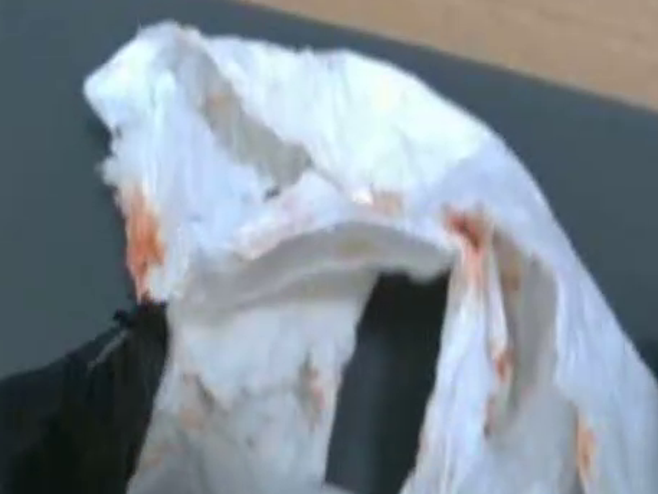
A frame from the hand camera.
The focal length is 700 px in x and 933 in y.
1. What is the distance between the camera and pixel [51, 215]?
approximately 0.145 meters
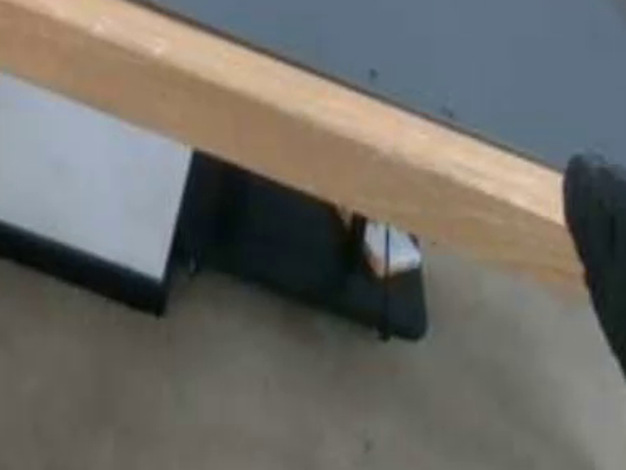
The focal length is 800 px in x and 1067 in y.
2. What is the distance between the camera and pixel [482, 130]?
approximately 0.275 meters
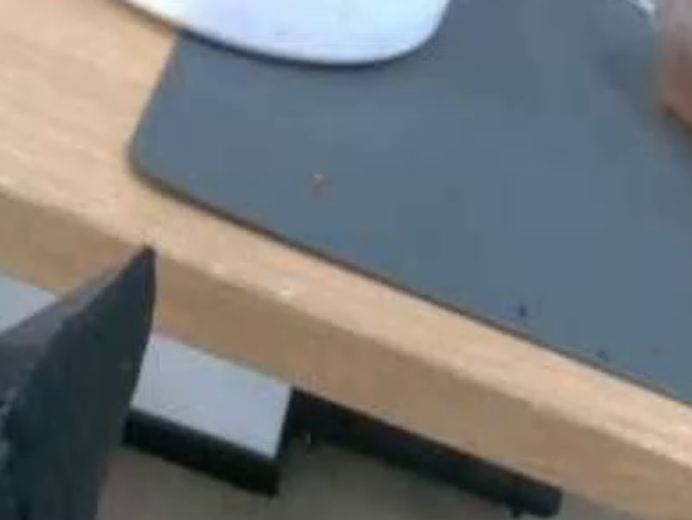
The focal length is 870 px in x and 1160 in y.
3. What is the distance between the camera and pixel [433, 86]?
approximately 0.345 meters
